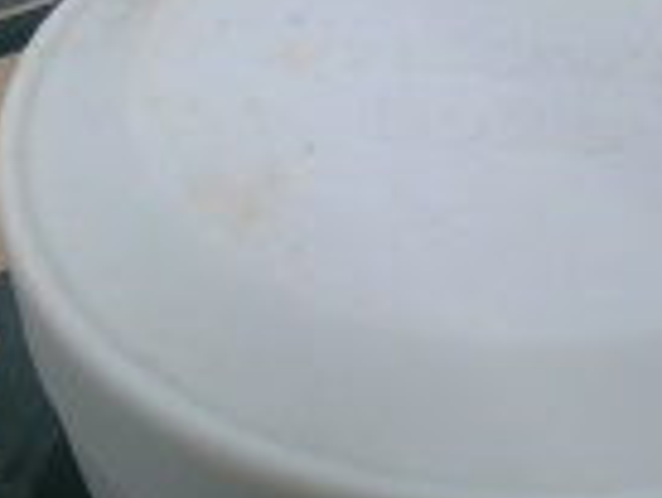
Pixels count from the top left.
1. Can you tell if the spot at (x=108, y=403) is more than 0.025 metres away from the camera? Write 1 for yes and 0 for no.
1
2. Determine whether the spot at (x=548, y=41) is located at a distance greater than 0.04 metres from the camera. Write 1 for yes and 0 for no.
1
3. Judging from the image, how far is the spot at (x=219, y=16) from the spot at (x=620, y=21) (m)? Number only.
0.027
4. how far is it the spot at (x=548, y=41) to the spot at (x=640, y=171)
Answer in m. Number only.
0.013
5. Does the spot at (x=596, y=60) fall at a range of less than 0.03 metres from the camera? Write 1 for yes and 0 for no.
0
